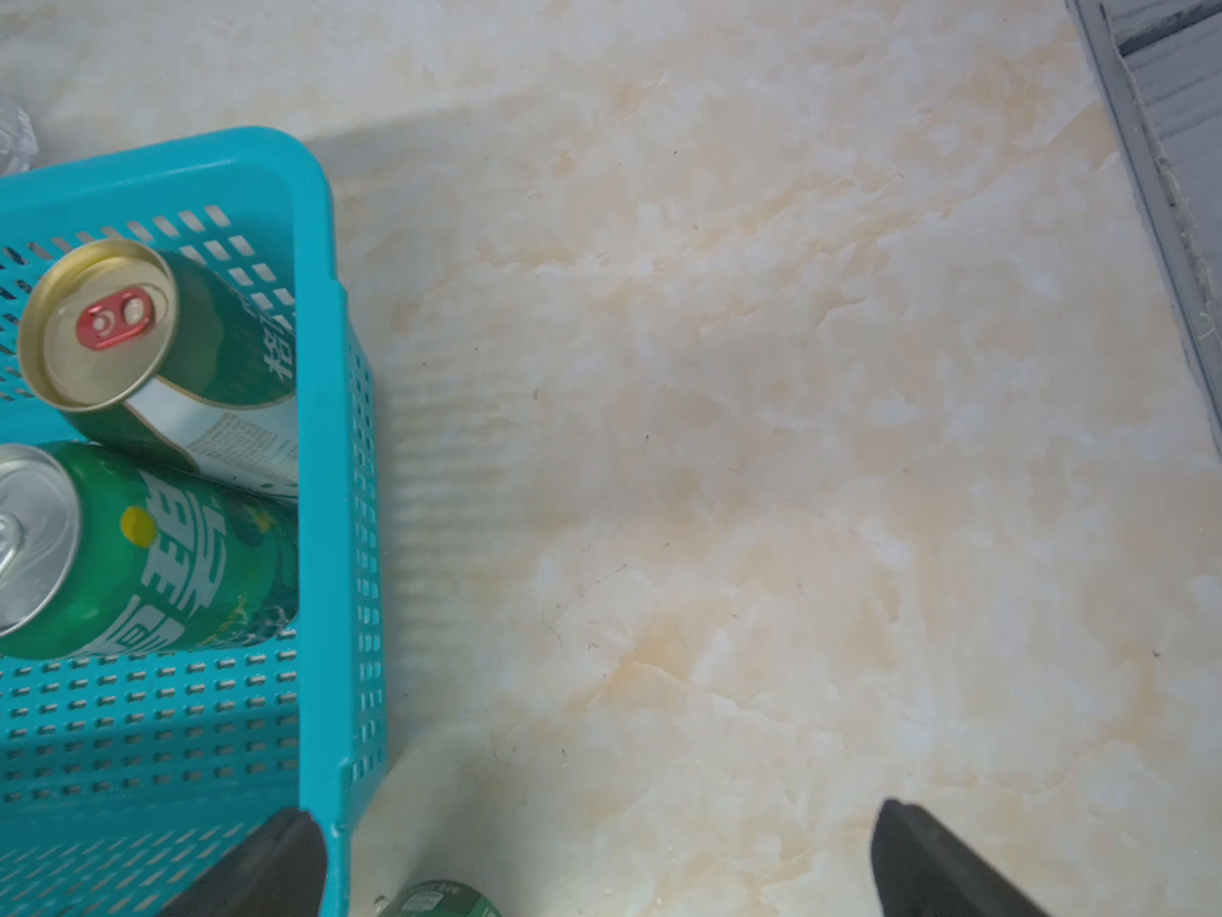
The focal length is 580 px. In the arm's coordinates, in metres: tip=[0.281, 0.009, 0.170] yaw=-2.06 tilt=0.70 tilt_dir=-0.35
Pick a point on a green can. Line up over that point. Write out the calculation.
Green can: at (72, 551)
Spot straight below the gripper: (648, 697)
Offset right in the image: about -0.156 m
Offset up in the image: about 0.046 m
Image right, in the arm's axes = (cos(yaw), sin(yaw)) = (cos(-2.06), sin(-2.06)) = (-0.470, -0.883)
Image up, in the arm's axes = (-sin(yaw), cos(yaw)) = (0.883, -0.470)
Move = offset right * image right + offset up * image up = -0.156 * (-0.470, -0.883) + 0.046 * (0.883, -0.470) = (0.114, 0.116) m
Target = tip + move = (0.281, 0.009) + (0.114, 0.116) = (0.395, 0.125) m
Length of the move = sqrt(0.114^2 + 0.116^2) = 0.163 m
Lined up to begin with (within 0.02 m)? 0.163 >= 0.02, so no
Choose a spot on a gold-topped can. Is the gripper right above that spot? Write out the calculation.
Gold-topped can: at (158, 359)
Spot straight below the gripper: (648, 697)
Offset right in the image: about -0.139 m
Offset up in the image: about 0.098 m
Image right, in the arm's axes = (cos(yaw), sin(yaw)) = (cos(-2.06), sin(-2.06)) = (-0.470, -0.883)
Image up, in the arm's axes = (-sin(yaw), cos(yaw)) = (0.883, -0.470)
Move = offset right * image right + offset up * image up = -0.139 * (-0.470, -0.883) + 0.098 * (0.883, -0.470) = (0.152, 0.077) m
Target = tip + move = (0.281, 0.009) + (0.152, 0.077) = (0.433, 0.086) m
Length of the move = sqrt(0.152^2 + 0.077^2) = 0.170 m
Lined up (within 0.02 m)? 0.170 >= 0.02, so no
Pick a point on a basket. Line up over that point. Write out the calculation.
Basket: at (9, 803)
Spot straight below the gripper: (648, 697)
Offset right in the image: about -0.298 m
Offset up in the image: about -0.049 m
Image right, in the arm's axes = (cos(yaw), sin(yaw)) = (cos(-2.06), sin(-2.06)) = (-0.470, -0.883)
Image up, in the arm's axes = (-sin(yaw), cos(yaw)) = (0.883, -0.470)
Move = offset right * image right + offset up * image up = -0.298 * (-0.470, -0.883) + (-0.049) * (0.883, -0.470) = (0.097, 0.286) m
Target = tip + move = (0.281, 0.009) + (0.097, 0.286) = (0.378, 0.295) m
Length of the move = sqrt(0.097^2 + 0.286^2) = 0.302 m
Lined up to begin with (within 0.02 m)? 0.302 >= 0.02, so no
